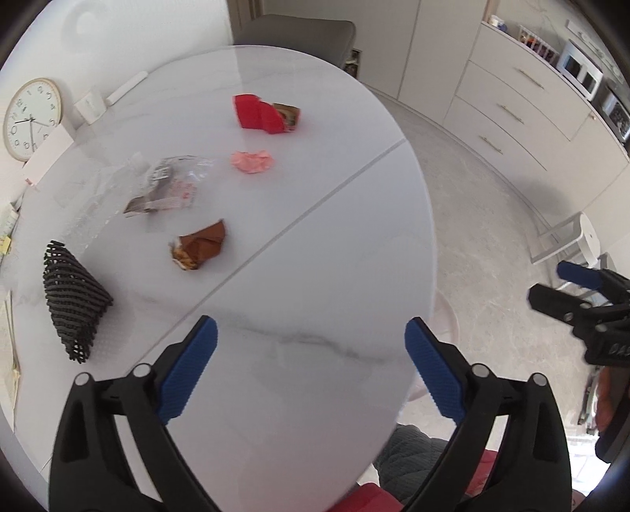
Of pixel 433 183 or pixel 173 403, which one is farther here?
pixel 433 183

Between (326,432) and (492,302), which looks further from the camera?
(492,302)

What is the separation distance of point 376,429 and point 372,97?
465 mm

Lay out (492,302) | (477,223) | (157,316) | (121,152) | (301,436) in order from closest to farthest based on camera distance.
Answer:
(301,436) < (157,316) < (121,152) < (492,302) < (477,223)

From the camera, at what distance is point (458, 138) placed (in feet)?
4.217

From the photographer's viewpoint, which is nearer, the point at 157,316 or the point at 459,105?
the point at 157,316

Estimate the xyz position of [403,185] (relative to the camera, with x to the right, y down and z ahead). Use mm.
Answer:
(109, -86, 264)

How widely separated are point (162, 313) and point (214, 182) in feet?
0.533

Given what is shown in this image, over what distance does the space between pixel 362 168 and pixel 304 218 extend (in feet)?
0.329

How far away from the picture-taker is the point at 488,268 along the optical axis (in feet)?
3.233

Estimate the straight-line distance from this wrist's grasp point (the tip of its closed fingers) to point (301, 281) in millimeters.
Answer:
91

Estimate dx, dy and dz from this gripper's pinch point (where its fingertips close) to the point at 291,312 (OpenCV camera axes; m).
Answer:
(-0.018, 0.014, 0.078)

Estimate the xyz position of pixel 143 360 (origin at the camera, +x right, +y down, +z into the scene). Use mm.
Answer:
(-172, 104, 185)

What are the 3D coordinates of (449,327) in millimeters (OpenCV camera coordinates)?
(280, 142, 421)

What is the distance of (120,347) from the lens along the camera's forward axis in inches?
7.40

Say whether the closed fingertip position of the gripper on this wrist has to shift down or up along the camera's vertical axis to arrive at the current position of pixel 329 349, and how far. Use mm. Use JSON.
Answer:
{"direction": "down", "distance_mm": 44}

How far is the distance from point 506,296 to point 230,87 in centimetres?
139.5

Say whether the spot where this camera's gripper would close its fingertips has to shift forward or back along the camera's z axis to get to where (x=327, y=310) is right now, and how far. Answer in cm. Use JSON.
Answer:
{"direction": "forward", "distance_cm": 7.9}

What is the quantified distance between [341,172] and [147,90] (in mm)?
601

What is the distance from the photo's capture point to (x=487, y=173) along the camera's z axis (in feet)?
4.038

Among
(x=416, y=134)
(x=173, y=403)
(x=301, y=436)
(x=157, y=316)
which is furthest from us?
(x=416, y=134)

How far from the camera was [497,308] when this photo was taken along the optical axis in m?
0.909

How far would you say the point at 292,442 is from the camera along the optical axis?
0.163 m

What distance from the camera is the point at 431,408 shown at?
0.776 metres

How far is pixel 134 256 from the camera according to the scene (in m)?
0.228

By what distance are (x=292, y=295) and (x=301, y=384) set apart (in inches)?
3.15

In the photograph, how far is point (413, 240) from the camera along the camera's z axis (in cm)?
23.7
